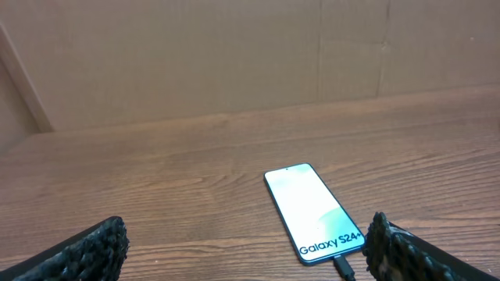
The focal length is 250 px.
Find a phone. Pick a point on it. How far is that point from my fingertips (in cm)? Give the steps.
Where the fingertips would meet: pixel (248, 230), depth ~ 9.5 cm
Phone: pixel (325, 234), depth ~ 27.9 cm
Forward = object depth - fingertip depth = 27.9 - 9.5 = 18.4 cm
Right of the fingertips ~ 8.3 cm
Down from the fingertips ~ 7.0 cm
Straight-line distance = sqrt(forward**2 + right**2 + down**2) = sqrt(18.4**2 + 8.3**2 + 7.0**2) = 21.4 cm
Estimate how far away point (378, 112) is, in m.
0.54
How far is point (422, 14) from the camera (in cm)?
53.6
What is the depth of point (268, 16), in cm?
53.1
